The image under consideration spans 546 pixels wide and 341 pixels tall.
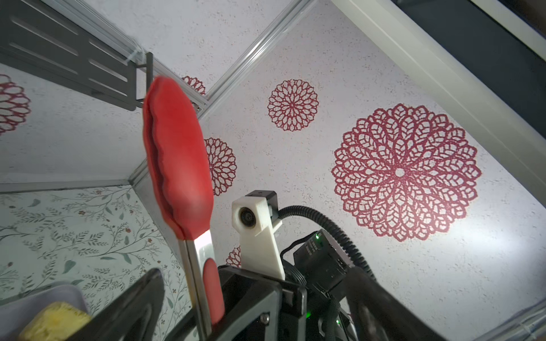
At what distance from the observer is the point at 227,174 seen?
706mm

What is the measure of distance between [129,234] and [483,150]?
3.468ft

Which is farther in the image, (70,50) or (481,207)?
(481,207)

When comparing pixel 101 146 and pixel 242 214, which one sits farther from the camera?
pixel 101 146

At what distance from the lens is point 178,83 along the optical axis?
20.64 inches

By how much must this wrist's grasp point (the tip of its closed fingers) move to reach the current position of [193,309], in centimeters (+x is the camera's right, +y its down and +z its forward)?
(-4.0, 3.4, 2.9)

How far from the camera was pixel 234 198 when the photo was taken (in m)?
0.70

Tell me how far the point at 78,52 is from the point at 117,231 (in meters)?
0.46

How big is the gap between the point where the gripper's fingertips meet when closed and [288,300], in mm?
105

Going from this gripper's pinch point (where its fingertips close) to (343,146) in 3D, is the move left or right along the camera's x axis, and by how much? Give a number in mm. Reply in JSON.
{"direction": "right", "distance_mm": 282}

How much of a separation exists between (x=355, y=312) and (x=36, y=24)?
452 mm

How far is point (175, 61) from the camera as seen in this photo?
19.70 inches

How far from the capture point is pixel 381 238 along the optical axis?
58.6 cm

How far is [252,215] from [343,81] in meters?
0.61

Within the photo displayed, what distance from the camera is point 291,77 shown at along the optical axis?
0.66m

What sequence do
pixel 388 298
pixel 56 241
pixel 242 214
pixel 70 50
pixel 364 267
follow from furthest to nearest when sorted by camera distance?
pixel 56 241 → pixel 70 50 → pixel 242 214 → pixel 364 267 → pixel 388 298

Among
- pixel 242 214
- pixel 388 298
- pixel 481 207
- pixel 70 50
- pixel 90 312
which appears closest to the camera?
pixel 388 298

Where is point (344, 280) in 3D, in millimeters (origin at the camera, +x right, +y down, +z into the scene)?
(44, 52, 95)

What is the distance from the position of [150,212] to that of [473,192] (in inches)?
41.06

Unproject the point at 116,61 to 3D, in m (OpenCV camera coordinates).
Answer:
(-0.270, -0.195, 0.370)

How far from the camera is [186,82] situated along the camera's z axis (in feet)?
1.85

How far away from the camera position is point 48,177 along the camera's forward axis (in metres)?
0.52

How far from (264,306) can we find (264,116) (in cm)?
59.7

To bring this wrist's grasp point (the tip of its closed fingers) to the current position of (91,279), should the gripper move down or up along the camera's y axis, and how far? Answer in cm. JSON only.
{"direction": "down", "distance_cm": 19.1}

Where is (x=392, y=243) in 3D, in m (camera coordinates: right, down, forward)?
(0.413, 0.212, 0.579)

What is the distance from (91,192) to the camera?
0.58 m

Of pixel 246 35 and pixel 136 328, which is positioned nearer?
pixel 136 328
